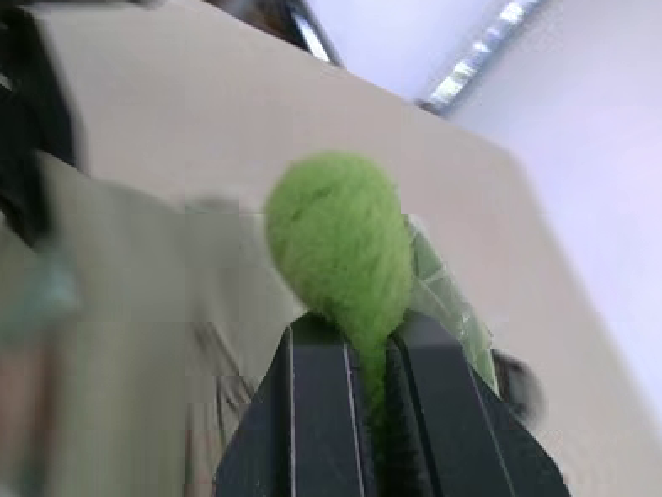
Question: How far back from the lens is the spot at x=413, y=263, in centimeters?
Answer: 9.4 centimeters.

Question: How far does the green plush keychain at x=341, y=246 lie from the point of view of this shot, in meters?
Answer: 0.088 meters.

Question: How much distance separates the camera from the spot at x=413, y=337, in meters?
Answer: 0.081 meters.

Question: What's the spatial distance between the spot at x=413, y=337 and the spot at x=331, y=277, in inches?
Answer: 0.5 inches.

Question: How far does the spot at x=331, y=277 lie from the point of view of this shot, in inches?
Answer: 3.4 inches.

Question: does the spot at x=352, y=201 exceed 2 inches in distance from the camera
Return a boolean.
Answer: True

